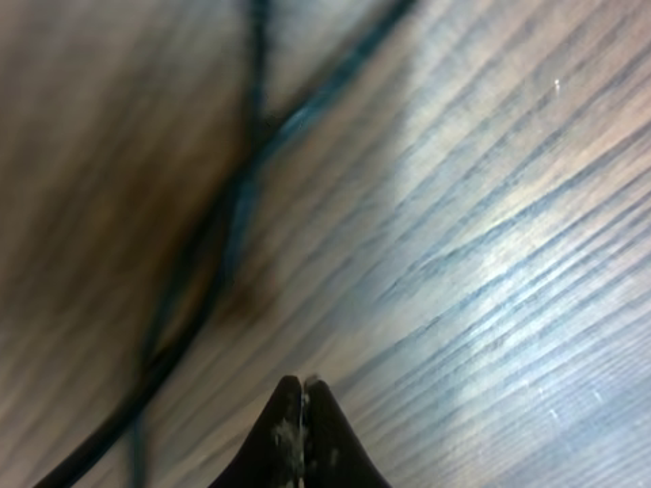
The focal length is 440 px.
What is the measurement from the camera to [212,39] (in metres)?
0.09

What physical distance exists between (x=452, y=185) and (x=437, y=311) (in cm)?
3.3

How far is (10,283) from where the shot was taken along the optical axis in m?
0.11

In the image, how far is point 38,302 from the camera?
0.358ft

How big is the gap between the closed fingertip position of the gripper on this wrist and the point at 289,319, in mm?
25

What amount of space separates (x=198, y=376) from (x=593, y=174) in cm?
11.2

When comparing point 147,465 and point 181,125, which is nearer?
point 181,125

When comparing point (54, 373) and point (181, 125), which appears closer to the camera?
point (181, 125)

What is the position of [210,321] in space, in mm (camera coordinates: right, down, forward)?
(-30, 20, 113)

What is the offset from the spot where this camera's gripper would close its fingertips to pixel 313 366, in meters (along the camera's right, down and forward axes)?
(0.001, -0.001, 0.025)

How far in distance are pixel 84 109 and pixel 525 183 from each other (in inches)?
3.98

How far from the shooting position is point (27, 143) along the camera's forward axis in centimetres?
9.5

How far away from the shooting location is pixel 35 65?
0.09 metres

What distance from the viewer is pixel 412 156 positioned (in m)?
0.10

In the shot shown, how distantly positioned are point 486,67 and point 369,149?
30 mm

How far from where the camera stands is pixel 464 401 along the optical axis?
0.13 metres

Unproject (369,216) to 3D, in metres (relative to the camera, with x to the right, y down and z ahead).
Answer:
(0.010, -0.007, 0.106)

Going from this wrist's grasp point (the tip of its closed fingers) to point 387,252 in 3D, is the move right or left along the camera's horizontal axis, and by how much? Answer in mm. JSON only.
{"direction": "right", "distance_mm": 20}

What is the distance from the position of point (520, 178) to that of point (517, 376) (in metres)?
0.06

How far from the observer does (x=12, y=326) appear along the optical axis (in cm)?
11.1

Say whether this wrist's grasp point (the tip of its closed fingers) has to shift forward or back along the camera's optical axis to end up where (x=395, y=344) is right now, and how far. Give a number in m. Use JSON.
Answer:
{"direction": "forward", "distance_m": 0.024}

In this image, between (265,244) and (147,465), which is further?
(147,465)

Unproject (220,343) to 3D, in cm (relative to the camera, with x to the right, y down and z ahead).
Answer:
(-2.8, 2.6, 11.6)

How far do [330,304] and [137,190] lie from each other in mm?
54

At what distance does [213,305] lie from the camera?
112mm
